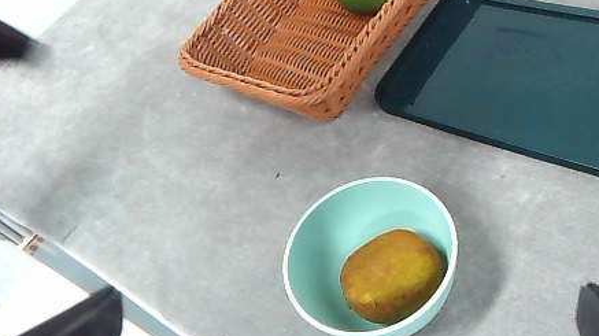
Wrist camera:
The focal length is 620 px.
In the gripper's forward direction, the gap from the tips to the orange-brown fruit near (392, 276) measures 245 millimetres.
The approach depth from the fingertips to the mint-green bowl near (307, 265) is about 277 millimetres.
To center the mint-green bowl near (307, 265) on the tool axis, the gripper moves 30 millimetres to the left and 159 millimetres down.
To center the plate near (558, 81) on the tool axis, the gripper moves 173 millimetres to the right and 56 millimetres down.
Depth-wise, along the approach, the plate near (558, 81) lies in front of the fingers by 398 millimetres.
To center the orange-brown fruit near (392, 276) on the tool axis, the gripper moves 28 millimetres to the right and 148 millimetres down.
